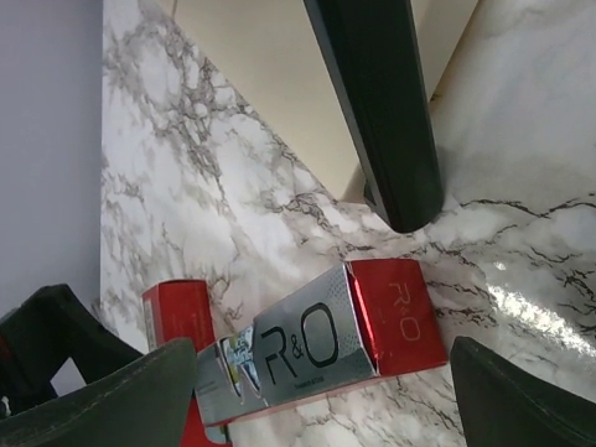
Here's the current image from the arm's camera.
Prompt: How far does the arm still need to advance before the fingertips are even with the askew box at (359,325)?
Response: 2.5 cm

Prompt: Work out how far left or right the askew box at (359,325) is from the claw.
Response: 1.4 cm right

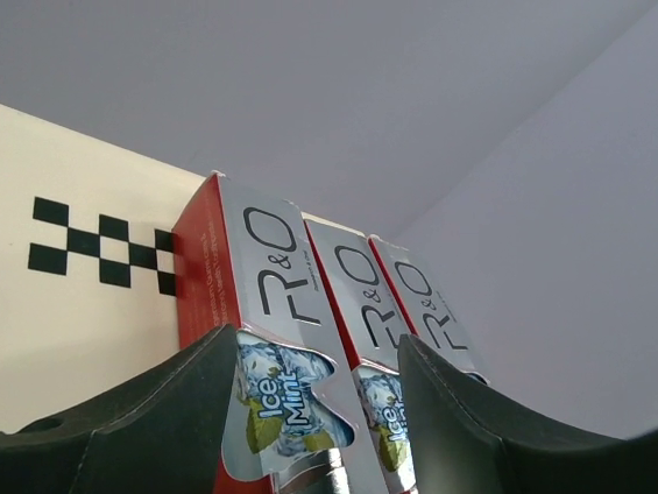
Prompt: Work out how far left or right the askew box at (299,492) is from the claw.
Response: 0.3 cm left

